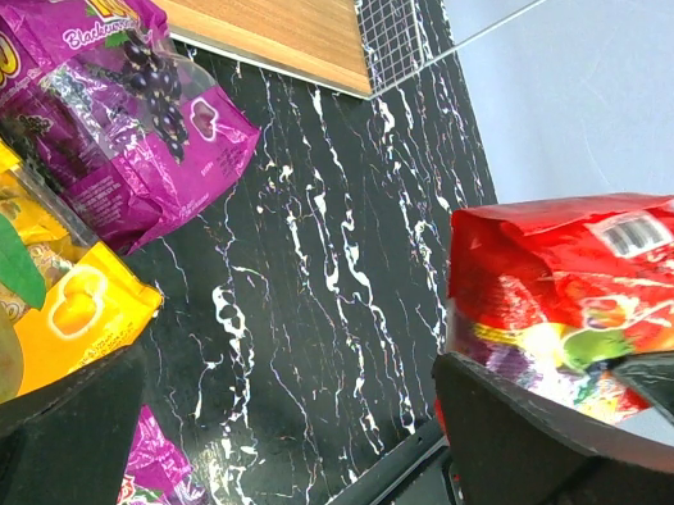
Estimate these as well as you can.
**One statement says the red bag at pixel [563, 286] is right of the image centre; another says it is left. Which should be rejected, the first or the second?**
The second

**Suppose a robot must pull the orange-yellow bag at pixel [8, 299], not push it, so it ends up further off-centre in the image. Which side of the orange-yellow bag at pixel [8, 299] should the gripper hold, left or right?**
Left

